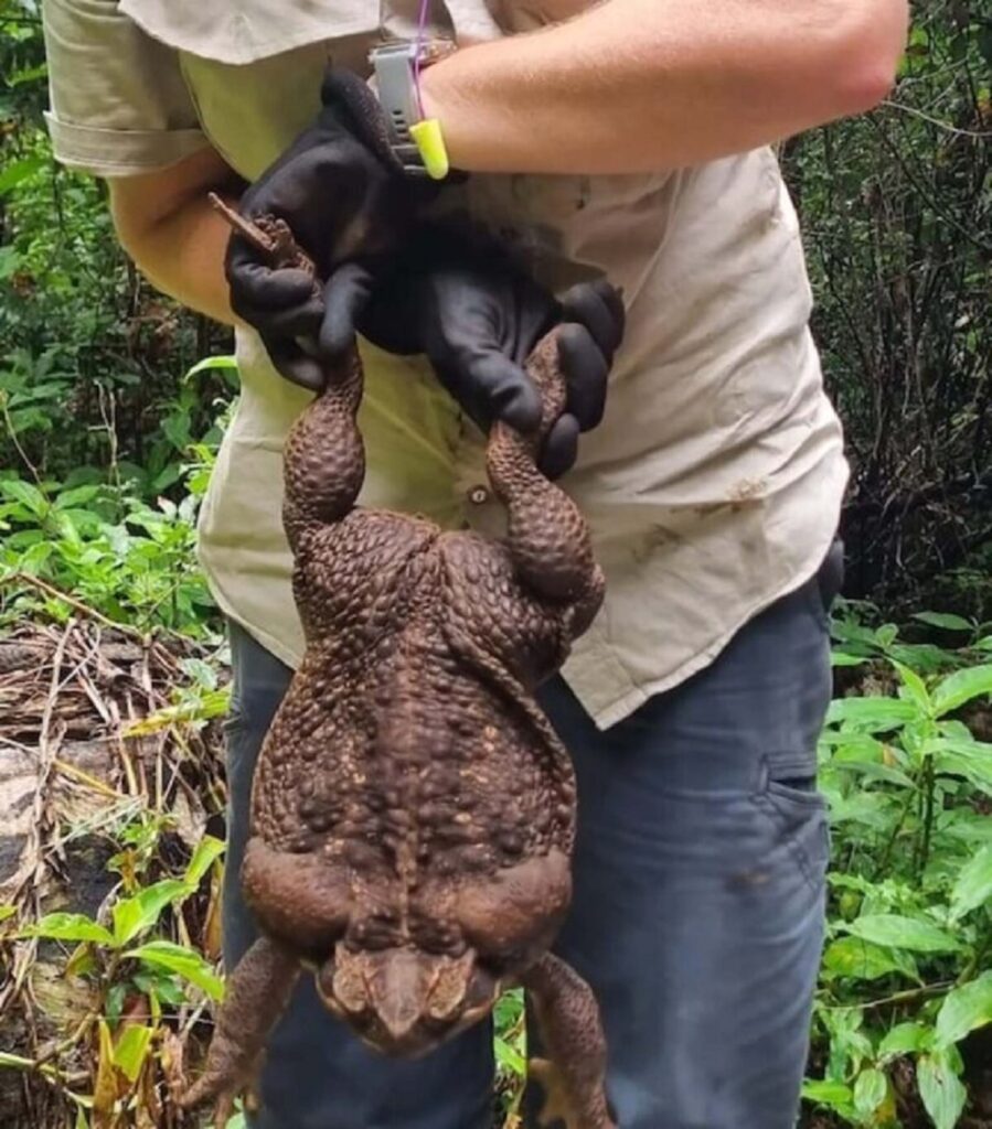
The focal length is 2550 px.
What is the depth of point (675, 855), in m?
1.654
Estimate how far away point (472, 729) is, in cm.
132.9
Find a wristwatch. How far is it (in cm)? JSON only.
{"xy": [408, 106], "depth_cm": 145.5}
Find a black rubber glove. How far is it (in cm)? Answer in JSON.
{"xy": [324, 223], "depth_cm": 147.2}
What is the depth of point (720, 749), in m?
1.645
